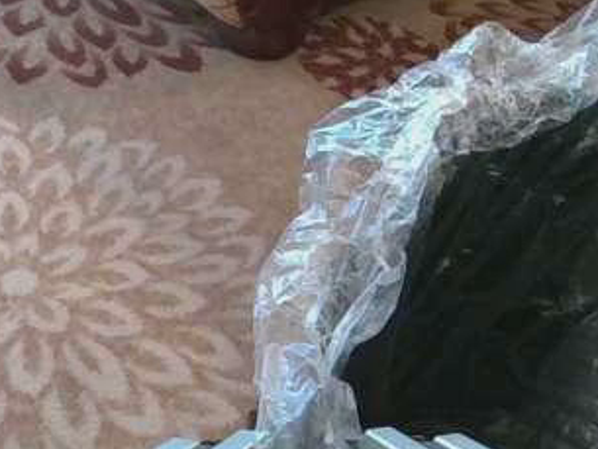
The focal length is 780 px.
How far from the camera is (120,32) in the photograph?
0.94m

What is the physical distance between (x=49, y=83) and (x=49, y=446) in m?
0.45

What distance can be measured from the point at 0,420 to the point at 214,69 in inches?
20.29

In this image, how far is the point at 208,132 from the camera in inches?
33.17

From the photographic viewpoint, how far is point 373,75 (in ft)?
3.26

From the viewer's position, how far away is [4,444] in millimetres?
541

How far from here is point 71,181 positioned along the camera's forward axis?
74.3 centimetres

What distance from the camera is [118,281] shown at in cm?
66.8

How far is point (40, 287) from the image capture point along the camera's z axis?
0.65 m

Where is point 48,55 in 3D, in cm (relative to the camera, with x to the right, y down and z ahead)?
(-28.8, -19.4, 88.0)

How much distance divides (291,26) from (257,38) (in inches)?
1.67

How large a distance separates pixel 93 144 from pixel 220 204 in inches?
5.92

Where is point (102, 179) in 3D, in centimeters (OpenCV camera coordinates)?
(-19.3, -4.4, 75.5)

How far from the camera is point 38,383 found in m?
0.58

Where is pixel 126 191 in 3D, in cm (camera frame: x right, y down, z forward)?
(-16.8, -3.2, 75.1)

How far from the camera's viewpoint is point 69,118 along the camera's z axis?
0.81 m
